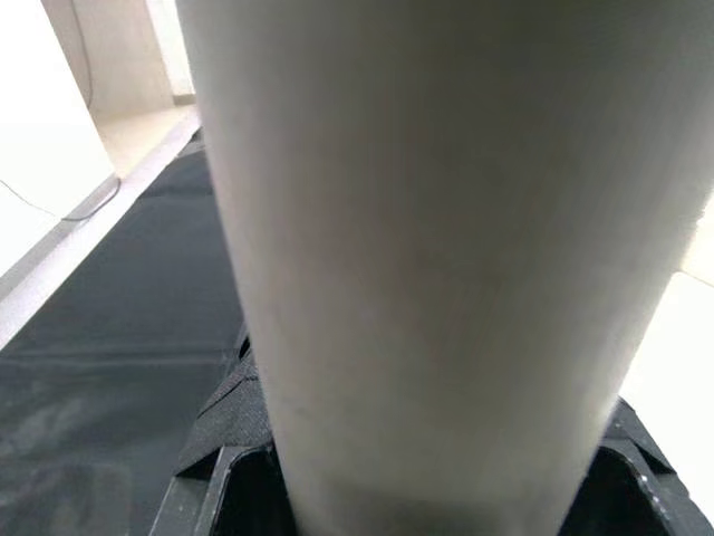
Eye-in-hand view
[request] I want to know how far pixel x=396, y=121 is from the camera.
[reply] 1.5 in
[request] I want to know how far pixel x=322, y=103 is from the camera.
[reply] 1.5 in
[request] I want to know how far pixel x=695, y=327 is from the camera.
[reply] 9.5 in
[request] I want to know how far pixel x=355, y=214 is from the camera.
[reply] 1.6 in
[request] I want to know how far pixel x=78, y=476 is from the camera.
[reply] 8.5 in
